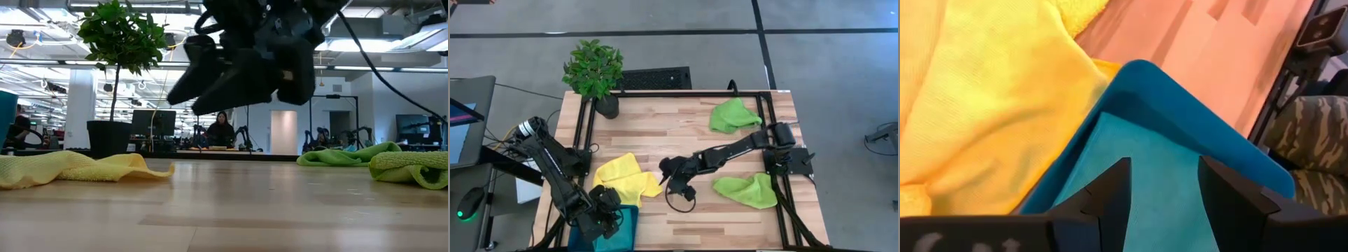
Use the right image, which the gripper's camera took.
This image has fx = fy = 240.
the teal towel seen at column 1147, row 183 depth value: 23.7 centimeters
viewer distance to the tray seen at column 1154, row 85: 20.2 centimeters
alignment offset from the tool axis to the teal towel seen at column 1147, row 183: Left 0.5 centimeters / down 7.9 centimeters
